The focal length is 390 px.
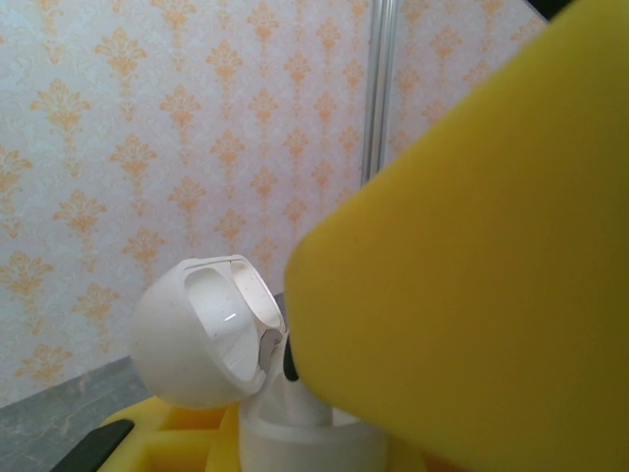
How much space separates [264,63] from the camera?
1.972ft

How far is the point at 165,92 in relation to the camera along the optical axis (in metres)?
0.507

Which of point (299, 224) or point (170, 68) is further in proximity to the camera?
point (299, 224)

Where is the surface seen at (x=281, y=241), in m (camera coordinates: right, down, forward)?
(-0.053, 0.008, 0.726)

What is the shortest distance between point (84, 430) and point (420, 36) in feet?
2.611

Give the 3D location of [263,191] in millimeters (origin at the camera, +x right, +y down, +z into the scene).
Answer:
(-79, -79, 667)

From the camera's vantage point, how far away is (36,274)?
17.95 inches

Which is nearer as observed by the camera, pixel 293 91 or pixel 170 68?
pixel 170 68

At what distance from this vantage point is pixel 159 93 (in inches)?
19.77

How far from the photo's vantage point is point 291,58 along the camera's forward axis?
63.4cm

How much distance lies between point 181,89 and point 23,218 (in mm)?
249

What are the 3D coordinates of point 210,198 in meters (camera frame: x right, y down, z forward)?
(-0.153, -0.060, 0.596)

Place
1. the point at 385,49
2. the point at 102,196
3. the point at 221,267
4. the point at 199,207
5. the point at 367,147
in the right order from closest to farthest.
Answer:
the point at 221,267, the point at 102,196, the point at 199,207, the point at 385,49, the point at 367,147

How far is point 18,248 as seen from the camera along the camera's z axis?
43.6 cm

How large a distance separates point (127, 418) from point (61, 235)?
1.582 feet

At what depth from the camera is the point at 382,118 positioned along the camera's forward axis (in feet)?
2.575

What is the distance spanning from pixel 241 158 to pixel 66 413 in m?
0.414

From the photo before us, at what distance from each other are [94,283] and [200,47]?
347 mm

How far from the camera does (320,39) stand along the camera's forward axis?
666 mm

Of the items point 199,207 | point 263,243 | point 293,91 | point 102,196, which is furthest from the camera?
point 263,243

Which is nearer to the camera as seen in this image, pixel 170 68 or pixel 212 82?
pixel 170 68

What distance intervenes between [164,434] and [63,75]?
1.607 feet

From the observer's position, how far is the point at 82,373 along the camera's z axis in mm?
521
